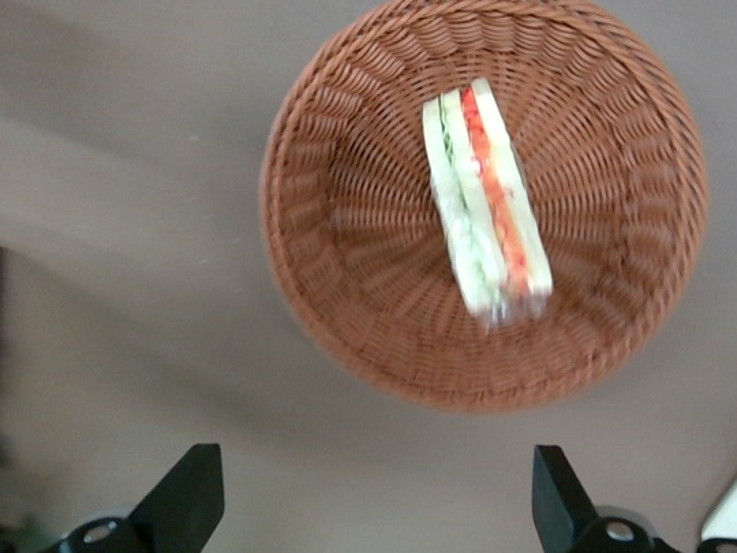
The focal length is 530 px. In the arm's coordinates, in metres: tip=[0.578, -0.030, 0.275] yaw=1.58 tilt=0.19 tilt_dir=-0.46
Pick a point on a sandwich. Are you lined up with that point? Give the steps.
Sandwich: pixel (485, 209)
Where the gripper would land: (432, 240)
Offset right in the picture: about 0.036 m
Offset up in the picture: about 0.042 m
Picture right, in the arm's axes = (cos(yaw), sin(yaw)) = (cos(1.58), sin(1.58)) = (-0.009, 1.000)
Picture up, in the arm's axes = (-sin(yaw), cos(yaw)) = (-1.000, -0.009)
Move = offset right * picture right + offset up * picture up = 0.036 * (-0.009, 1.000) + 0.042 * (-1.000, -0.009) = (-0.042, 0.036) m
Goal = tip + move = (0.578, -0.030) + (-0.042, 0.036) = (0.536, 0.006) m
Distance to move = sqrt((-0.042)^2 + 0.036^2) = 0.055 m
Lined up (within 0.02 m)? 0.055 >= 0.02, so no
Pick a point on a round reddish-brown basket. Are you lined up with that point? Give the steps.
Round reddish-brown basket: pixel (337, 291)
Where the gripper would land: (432, 240)
Offset right in the picture: about -0.072 m
Offset up in the picture: about -0.037 m
Picture right, in the arm's axes = (cos(yaw), sin(yaw)) = (cos(1.58), sin(1.58)) = (-0.009, 1.000)
Picture up, in the arm's axes = (-sin(yaw), cos(yaw)) = (-1.000, -0.009)
Move = offset right * picture right + offset up * picture up = -0.072 * (-0.009, 1.000) + (-0.037) * (-1.000, -0.009) = (0.038, -0.072) m
Goal = tip + move = (0.578, -0.030) + (0.038, -0.072) = (0.616, -0.102) m
Distance to move = sqrt(0.038^2 + (-0.072)^2) = 0.081 m
Lined up (within 0.02 m)? 0.081 >= 0.02, so no
